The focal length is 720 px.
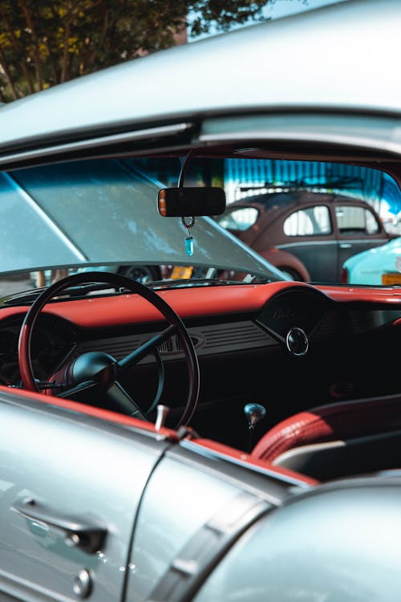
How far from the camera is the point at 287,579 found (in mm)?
1077

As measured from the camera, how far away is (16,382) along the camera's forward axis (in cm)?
247

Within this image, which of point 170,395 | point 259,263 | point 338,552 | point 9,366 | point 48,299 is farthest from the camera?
point 259,263

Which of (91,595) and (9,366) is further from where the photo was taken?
(9,366)

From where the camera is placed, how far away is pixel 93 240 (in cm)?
265

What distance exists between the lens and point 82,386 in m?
2.08

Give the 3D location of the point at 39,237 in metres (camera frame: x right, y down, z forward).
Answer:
(-0.50, -0.20, 2.23)

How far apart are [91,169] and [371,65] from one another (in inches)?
54.0

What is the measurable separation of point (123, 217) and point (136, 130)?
155 centimetres

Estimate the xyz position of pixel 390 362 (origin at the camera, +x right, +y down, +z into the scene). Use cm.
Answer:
(82, 26, 307)

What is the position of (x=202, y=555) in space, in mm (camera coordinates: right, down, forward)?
(3, 419, 1177)

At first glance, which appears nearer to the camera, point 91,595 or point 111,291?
point 91,595

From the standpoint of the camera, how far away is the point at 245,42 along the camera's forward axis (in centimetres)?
111

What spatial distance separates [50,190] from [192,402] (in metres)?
0.76

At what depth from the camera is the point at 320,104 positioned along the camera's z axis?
3.21 feet

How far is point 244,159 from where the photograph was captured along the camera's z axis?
2.18 meters

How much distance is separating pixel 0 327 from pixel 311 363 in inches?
54.1

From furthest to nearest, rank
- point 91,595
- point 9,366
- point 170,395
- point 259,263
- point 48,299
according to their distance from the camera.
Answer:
point 259,263 > point 170,395 > point 9,366 > point 48,299 > point 91,595

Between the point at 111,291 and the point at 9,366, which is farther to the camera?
the point at 111,291

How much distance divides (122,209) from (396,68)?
6.21 feet

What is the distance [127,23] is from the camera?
45.8 feet

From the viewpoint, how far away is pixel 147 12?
503 inches

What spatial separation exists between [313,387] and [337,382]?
0.36 ft
